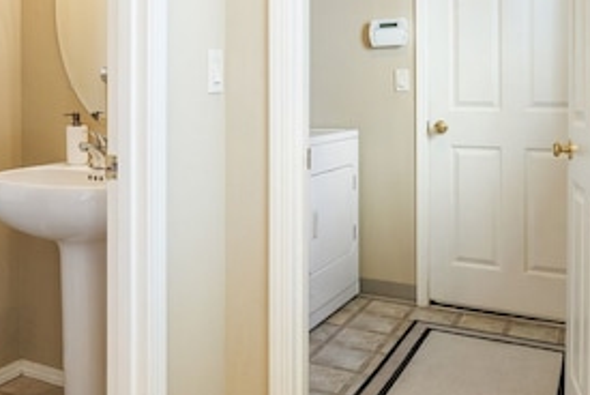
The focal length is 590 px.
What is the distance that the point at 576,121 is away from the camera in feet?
6.12

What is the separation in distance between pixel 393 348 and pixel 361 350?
147 mm

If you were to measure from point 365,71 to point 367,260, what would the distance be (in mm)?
1076

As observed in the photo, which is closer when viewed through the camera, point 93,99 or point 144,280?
point 144,280

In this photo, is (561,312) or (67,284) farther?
(561,312)

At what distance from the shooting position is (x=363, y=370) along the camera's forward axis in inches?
102

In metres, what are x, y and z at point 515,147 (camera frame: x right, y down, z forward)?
(1.11, -0.28, 3.14)

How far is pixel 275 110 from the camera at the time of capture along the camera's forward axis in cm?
158

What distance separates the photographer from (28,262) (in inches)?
93.0

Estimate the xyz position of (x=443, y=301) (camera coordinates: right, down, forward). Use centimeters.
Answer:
(78, 53, 340)

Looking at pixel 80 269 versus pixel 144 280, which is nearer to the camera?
pixel 144 280

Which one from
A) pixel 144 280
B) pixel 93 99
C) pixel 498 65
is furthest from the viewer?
pixel 498 65

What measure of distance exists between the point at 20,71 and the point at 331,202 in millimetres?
1613

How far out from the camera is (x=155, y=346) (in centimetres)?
143

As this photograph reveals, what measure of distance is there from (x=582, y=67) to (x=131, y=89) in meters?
1.29

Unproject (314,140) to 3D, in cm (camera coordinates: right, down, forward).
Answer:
(8, -28, 282)

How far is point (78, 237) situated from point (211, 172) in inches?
19.3

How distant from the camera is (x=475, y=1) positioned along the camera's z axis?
309 centimetres

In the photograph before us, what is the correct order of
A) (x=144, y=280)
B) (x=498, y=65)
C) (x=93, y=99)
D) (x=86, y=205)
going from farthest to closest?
(x=498, y=65), (x=93, y=99), (x=86, y=205), (x=144, y=280)

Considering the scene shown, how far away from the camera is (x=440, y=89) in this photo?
323 centimetres

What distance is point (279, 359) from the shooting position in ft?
5.51

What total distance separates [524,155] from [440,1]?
2.99ft

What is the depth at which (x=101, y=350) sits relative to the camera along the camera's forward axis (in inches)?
79.3
